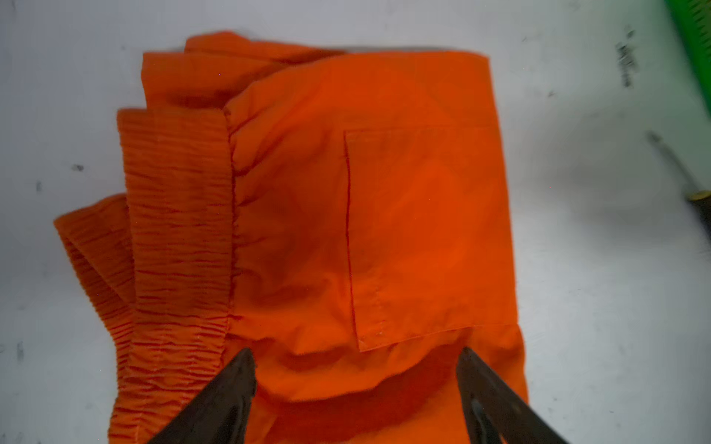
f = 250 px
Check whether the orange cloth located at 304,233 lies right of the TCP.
Nope
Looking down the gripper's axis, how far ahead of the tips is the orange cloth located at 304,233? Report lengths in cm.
8.2 centimetres
